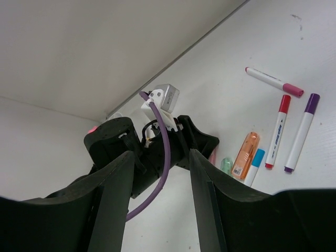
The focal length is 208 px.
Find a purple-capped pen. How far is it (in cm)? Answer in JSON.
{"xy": [300, 132], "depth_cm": 30.8}
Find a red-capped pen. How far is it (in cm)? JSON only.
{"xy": [277, 137], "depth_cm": 33.3}
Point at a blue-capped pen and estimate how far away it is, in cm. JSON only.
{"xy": [254, 164], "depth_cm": 34.8}
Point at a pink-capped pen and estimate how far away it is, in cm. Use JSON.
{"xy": [273, 81], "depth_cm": 36.0}
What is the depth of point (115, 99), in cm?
86.2
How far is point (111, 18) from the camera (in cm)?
53.1
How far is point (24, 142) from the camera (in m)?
0.790
